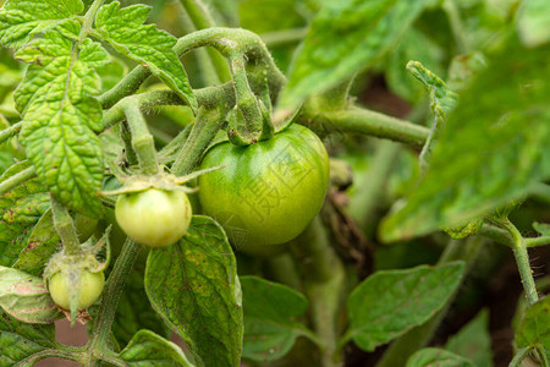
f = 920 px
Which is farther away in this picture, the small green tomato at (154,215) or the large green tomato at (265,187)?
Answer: large green tomato
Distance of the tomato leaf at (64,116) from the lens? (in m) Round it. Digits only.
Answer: 0.34
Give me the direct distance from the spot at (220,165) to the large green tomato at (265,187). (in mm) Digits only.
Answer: 21
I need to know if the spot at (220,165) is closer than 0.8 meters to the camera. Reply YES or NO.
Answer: YES
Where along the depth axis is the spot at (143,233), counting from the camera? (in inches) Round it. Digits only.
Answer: 13
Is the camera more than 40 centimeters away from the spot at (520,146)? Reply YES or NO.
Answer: NO
